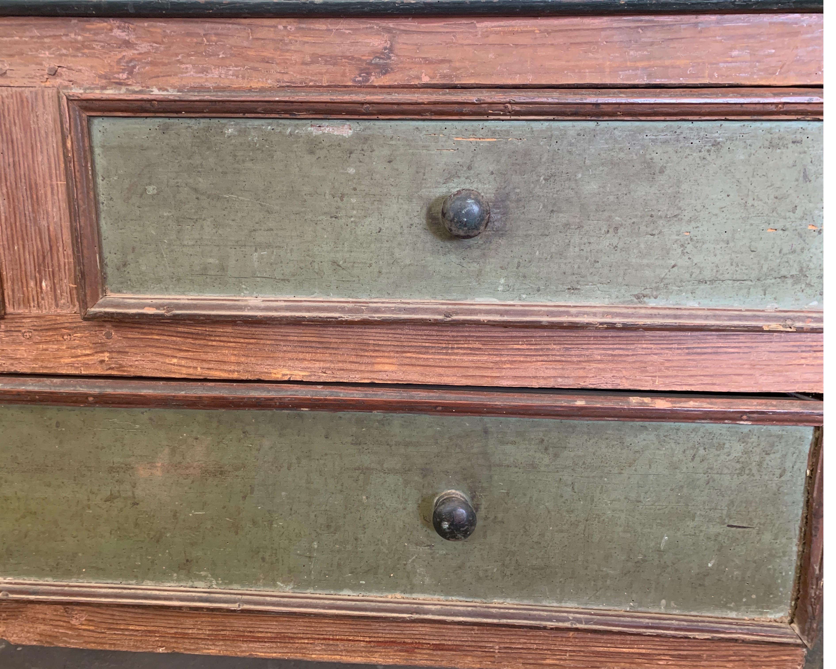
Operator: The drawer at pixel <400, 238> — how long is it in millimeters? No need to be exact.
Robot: around 530mm
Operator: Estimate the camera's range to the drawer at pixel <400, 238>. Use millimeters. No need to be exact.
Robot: Roughly 440mm from the viewpoint.
